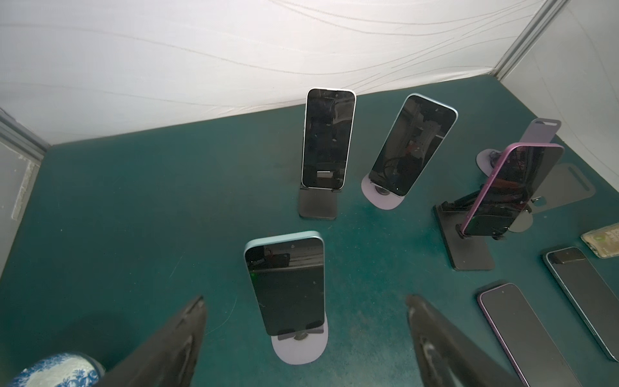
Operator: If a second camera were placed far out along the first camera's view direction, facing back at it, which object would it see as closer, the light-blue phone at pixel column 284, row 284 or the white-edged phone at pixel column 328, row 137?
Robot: The white-edged phone
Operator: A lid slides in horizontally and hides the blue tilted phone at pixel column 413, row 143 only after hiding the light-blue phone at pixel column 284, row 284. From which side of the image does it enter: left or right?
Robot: Left
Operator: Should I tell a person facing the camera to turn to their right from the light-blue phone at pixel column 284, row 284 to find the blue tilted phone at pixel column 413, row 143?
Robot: No
